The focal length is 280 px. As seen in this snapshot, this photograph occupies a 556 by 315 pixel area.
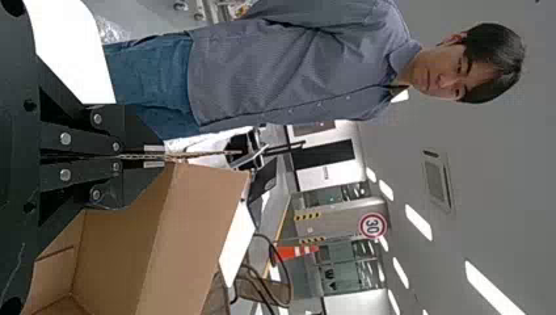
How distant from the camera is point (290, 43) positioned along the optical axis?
75.1 centimetres

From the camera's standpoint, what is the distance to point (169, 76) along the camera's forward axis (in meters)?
0.782

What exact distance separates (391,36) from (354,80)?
14.1cm

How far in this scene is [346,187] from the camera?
8.823 metres

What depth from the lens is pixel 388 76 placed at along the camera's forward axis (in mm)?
786

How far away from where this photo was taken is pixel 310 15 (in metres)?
0.713

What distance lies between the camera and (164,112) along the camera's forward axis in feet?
2.828

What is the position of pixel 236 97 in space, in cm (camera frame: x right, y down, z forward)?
(-11.6, -16.4, 79.4)

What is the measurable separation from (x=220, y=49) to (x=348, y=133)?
26.963ft

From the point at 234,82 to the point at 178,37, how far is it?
0.675ft

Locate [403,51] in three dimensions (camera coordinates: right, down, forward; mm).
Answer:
(333, -279, 752)

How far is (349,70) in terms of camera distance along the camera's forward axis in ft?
2.469

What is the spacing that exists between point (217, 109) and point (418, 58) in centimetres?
56.8

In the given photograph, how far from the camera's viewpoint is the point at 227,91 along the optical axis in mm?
786

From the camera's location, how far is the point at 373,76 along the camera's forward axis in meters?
0.775

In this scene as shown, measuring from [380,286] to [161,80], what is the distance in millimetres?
9009

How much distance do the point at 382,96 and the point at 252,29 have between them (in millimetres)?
418

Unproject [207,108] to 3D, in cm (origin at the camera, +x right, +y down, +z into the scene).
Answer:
(-20.2, -13.8, 81.2)
